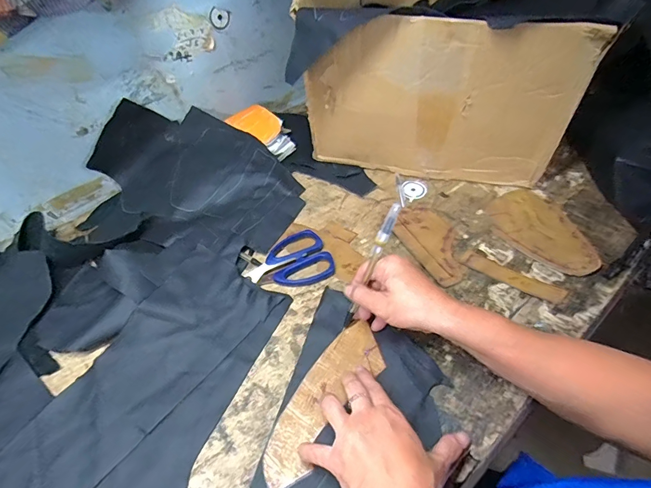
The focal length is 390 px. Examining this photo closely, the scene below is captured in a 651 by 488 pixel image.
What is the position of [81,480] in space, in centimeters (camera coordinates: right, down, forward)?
(-22.4, 21.7, 35.4)

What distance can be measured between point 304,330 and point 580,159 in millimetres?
513

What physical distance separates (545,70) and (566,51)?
0.024m

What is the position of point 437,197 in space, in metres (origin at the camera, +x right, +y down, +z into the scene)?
(0.167, -0.069, 0.577)

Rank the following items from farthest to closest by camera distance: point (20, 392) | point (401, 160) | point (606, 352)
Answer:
point (401, 160) → point (20, 392) → point (606, 352)

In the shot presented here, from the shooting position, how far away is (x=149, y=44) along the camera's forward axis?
56.3cm

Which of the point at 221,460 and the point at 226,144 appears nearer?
the point at 221,460

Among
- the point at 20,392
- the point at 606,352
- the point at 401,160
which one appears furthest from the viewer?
the point at 401,160

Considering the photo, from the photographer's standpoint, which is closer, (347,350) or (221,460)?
(221,460)

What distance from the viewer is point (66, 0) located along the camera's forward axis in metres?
0.400

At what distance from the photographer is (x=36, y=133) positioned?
1.740 feet

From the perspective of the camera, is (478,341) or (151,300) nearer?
(478,341)

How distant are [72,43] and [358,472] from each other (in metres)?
0.600

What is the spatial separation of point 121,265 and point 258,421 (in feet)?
0.818

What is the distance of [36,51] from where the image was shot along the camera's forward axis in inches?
19.12

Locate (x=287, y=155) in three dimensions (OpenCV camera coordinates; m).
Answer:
(-0.064, -0.149, 0.648)

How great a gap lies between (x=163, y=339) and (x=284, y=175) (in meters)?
0.300

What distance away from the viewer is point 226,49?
0.638 metres

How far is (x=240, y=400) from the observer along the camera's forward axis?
1.301ft

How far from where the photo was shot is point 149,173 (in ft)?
2.042

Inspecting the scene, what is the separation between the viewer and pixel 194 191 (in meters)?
0.599

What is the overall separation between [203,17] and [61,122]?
25.8 cm

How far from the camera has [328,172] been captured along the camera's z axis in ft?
2.075
